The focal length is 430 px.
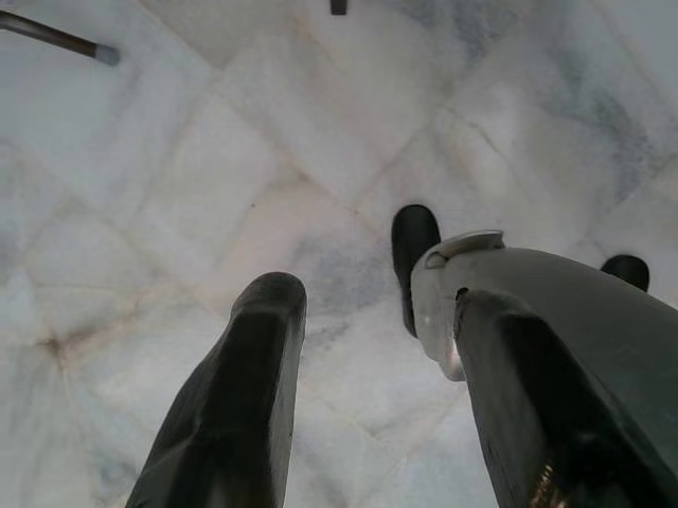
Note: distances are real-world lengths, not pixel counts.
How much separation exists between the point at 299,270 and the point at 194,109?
282 millimetres

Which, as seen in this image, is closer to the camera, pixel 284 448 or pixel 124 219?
pixel 284 448

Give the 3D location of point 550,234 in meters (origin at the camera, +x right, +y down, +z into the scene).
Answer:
(0.295, -0.030, 0.618)

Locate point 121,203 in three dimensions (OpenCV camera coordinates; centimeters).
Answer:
(-34.1, -7.8, 65.5)

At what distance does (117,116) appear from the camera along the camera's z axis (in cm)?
63.8

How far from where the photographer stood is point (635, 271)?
60.6 centimetres

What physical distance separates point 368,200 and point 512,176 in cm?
20.8

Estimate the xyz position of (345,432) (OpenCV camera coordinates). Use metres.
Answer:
(0.002, 0.275, 0.667)

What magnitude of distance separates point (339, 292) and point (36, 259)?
48.5cm

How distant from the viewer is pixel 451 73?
603 mm

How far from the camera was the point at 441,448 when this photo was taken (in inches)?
25.89

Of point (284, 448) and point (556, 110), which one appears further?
point (556, 110)

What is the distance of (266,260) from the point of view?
0.65 metres

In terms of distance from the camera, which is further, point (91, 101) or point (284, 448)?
point (91, 101)

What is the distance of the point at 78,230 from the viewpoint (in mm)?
665

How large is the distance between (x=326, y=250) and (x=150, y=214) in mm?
274

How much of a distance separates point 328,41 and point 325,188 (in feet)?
0.68

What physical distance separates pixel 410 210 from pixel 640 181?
0.32m

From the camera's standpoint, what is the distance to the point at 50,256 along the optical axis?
67.5 centimetres

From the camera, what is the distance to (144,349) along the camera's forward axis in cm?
67.9

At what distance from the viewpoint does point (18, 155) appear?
65.9 centimetres
